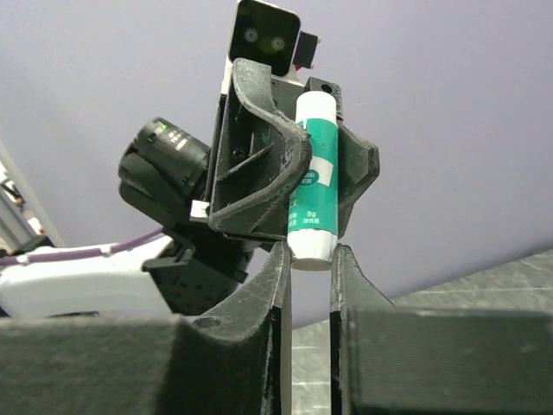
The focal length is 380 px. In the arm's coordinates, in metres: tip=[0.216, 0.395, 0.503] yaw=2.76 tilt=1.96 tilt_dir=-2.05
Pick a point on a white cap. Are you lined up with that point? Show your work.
White cap: at (312, 242)
Spot straight below the gripper: (318, 252)
Offset right in the image: about 0.000 m
Offset up in the image: about -0.012 m, ignoring height (the point only appears above the landing spot because of the viewpoint)
Image right, in the arm's axes = (cos(yaw), sin(yaw)) = (cos(2.76), sin(2.76)) = (-0.928, 0.372)
Image up, in the arm's axes = (-sin(yaw), cos(yaw)) = (-0.372, -0.928)
Move = offset right * image right + offset up * image up = 0.000 * (-0.928, 0.372) + (-0.012) * (-0.372, -0.928) = (0.004, 0.011) m
New position = tip + move = (0.216, 0.395) + (0.004, 0.011) = (0.220, 0.406) m
Length of the move = sqrt(0.004^2 + 0.011^2) = 0.012 m
Lined up (within 0.02 m)? 0.012 < 0.02, so yes
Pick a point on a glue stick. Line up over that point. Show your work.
Glue stick: at (312, 207)
Spot straight below the gripper: (318, 252)
Offset right in the image: about 0.003 m
Offset up in the image: about -0.001 m
Image right, in the arm's axes = (cos(yaw), sin(yaw)) = (cos(2.76), sin(2.76)) = (-0.928, 0.372)
Image up, in the arm's axes = (-sin(yaw), cos(yaw)) = (-0.372, -0.928)
Move = offset right * image right + offset up * image up = 0.003 * (-0.928, 0.372) + (-0.001) * (-0.372, -0.928) = (-0.002, 0.002) m
New position = tip + move = (0.216, 0.395) + (-0.002, 0.002) = (0.214, 0.397) m
Length of the move = sqrt((-0.002)^2 + 0.002^2) = 0.003 m
Lined up already (within 0.02 m)? 0.003 < 0.02, so yes
